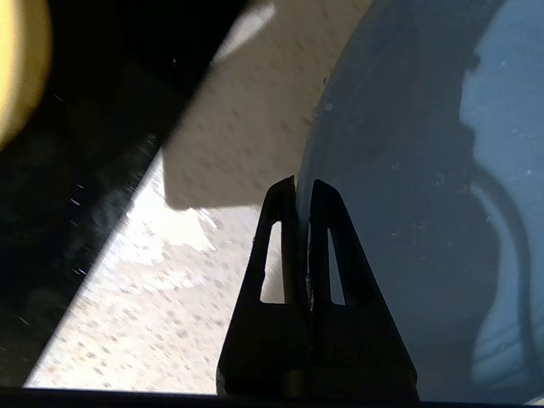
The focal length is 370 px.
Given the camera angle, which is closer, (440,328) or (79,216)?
(79,216)

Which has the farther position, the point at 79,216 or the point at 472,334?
the point at 472,334

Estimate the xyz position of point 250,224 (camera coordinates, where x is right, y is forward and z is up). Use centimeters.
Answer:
(-1.0, 16.1, -0.9)

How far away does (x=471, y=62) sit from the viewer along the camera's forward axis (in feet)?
0.509

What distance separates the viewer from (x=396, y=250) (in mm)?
176

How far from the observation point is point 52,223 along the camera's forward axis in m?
0.158

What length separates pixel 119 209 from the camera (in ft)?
0.521

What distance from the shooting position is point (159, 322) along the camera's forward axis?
0.554 feet

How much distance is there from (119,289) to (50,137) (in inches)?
2.83

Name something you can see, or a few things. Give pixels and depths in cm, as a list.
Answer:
- light-blue plate (437, 199): 17.6 cm

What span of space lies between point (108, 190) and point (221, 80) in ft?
0.219

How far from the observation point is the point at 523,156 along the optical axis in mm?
178

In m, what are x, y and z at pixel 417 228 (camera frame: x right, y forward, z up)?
(0.069, 0.178, -0.012)

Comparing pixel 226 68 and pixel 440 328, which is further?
pixel 440 328

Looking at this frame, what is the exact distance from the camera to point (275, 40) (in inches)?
5.62

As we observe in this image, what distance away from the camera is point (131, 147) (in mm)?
152

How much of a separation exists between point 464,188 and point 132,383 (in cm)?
18.9
